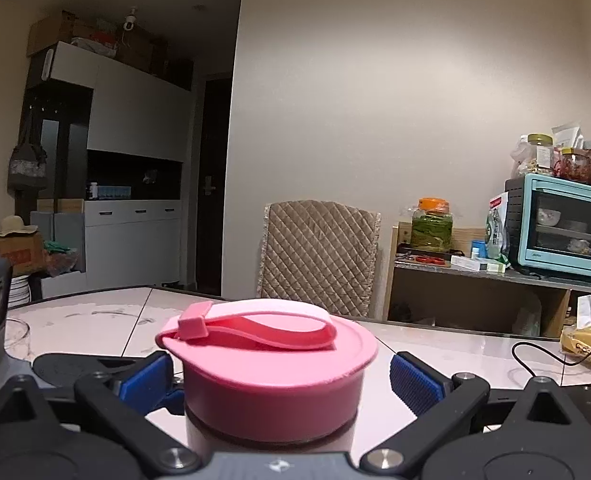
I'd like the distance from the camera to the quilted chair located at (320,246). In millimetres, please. 1234 millimetres.
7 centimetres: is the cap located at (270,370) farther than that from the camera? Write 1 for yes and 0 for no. 1
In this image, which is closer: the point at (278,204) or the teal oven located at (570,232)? The teal oven located at (570,232), I think.
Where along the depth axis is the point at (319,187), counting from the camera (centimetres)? About 136.9 centimetres.
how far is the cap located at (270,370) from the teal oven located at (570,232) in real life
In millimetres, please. I'd say 1168 millimetres.
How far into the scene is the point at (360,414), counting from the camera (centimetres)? 31.0 centimetres or so.
